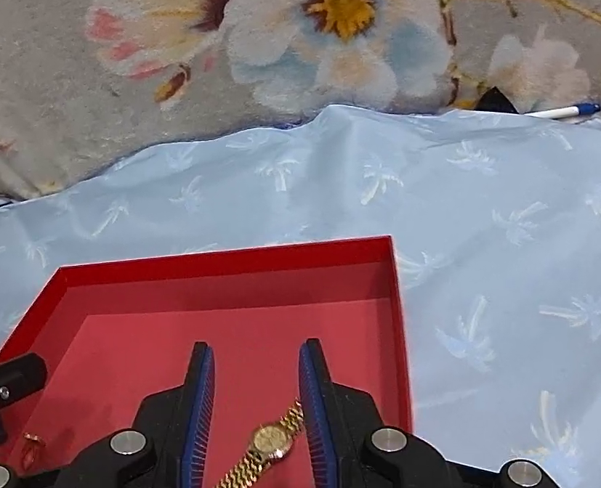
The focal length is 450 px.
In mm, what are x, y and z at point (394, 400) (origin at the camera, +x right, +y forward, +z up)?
(50, 224, -82)

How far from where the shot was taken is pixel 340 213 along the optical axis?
1.169ft

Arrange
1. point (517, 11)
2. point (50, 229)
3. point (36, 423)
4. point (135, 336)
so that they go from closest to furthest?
point (36, 423), point (135, 336), point (517, 11), point (50, 229)

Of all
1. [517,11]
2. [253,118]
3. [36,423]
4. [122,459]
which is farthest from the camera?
[253,118]

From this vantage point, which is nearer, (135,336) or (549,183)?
(135,336)

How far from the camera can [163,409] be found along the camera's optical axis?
89 mm

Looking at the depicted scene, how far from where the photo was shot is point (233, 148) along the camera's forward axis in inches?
18.69

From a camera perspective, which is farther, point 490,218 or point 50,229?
point 50,229

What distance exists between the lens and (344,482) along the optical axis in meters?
0.071

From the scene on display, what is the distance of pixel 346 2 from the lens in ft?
1.247

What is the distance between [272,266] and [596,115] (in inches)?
16.37

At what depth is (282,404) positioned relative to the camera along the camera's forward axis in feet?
0.774

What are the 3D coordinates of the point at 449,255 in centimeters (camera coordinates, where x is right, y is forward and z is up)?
(10.5, 30.5, -0.8)

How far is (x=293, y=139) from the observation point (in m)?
0.452

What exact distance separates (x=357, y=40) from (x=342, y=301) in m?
0.267

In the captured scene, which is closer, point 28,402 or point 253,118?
point 28,402

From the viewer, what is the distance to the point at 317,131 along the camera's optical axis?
1.470 ft

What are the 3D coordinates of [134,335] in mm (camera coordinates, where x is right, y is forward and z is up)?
(-117, 300, -66)

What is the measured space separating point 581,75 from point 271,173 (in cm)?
35.8

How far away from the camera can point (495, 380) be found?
0.223 metres

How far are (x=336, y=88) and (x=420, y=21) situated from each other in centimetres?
11.6

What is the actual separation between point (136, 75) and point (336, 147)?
0.753ft

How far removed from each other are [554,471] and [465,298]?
12.8 centimetres
